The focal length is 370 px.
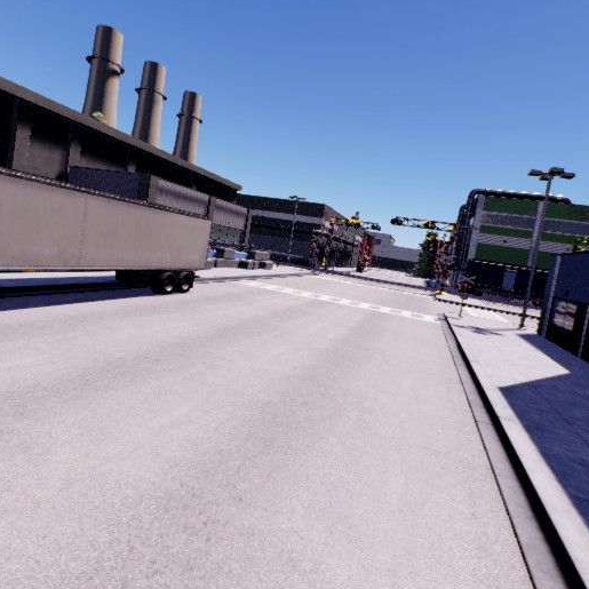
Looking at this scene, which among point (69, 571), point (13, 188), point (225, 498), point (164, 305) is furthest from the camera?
point (164, 305)

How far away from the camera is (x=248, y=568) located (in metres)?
3.79

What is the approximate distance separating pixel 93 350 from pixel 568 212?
2383 inches

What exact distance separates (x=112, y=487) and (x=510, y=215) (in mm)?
59578

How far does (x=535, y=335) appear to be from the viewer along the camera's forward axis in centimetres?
2135

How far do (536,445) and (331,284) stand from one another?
31.4 m

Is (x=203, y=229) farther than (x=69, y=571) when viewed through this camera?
Yes

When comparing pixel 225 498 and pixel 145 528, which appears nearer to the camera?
pixel 145 528

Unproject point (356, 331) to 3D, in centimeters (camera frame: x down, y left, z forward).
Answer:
(155, -272, 1598)

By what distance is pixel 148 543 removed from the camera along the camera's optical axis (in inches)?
154

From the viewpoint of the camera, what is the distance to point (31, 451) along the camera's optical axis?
507cm

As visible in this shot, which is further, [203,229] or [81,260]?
[203,229]

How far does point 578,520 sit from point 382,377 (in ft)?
18.2

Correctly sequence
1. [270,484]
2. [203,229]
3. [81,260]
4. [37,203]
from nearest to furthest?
[270,484], [37,203], [81,260], [203,229]

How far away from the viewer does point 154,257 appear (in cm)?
1599

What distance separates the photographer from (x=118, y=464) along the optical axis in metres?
5.04

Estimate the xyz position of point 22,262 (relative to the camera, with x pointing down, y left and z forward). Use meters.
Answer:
(-0.96, 7.86, 10.87)

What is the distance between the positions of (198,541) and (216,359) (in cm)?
578

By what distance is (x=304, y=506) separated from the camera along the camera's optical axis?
4767 millimetres

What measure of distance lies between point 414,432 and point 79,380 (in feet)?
21.4

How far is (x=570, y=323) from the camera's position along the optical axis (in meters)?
18.5

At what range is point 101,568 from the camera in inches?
141

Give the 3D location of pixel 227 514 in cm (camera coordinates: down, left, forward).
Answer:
(252, 77, 445)
